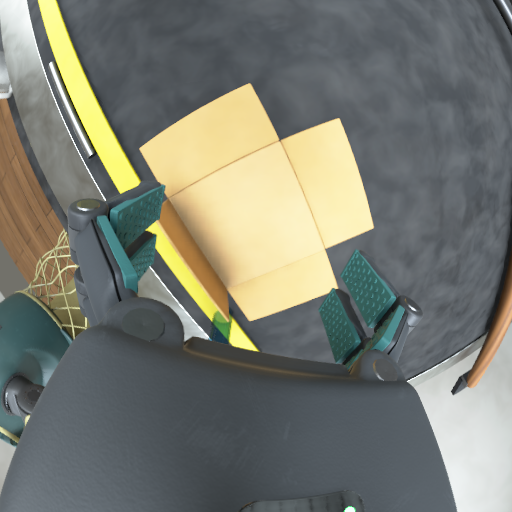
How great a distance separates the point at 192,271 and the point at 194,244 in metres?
0.05

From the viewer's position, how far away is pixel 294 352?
0.35m

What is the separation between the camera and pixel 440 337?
1.172 feet

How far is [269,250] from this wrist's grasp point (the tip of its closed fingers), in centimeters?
12.4

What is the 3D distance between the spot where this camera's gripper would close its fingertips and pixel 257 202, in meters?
0.11

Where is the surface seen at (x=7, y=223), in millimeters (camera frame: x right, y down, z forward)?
(-2321, -304, 1174)

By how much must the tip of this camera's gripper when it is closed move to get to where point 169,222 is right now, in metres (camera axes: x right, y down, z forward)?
(-0.076, -0.030, 0.065)

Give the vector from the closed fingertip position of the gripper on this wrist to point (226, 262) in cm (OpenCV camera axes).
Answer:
(-3.2, 0.8, 13.0)

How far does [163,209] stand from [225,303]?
11.7 cm

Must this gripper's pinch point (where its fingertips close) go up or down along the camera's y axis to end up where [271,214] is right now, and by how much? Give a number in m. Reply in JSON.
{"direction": "up", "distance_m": 0.042}

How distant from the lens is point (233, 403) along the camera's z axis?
0.03 meters

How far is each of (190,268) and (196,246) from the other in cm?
5.3

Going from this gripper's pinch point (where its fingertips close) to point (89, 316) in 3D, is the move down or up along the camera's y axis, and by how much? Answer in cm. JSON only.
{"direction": "down", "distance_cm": 2.4}

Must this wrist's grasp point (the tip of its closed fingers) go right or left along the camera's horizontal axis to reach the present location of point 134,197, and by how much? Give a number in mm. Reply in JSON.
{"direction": "left", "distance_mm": 48}

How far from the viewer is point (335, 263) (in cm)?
26.5

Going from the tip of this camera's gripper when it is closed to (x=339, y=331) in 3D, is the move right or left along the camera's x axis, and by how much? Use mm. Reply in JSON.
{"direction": "right", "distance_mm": 49}

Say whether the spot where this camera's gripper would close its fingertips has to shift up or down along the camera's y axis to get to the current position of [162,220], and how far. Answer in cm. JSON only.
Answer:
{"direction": "up", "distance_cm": 3.0}

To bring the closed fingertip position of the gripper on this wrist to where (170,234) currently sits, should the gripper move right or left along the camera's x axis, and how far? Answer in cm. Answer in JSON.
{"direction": "left", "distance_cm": 7.1}

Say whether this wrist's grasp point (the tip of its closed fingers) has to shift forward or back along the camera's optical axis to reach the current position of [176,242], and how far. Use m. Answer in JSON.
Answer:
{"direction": "forward", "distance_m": 0.060}

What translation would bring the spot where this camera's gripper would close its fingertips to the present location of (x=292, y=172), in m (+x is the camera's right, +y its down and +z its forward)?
(0.038, -0.081, 0.080)
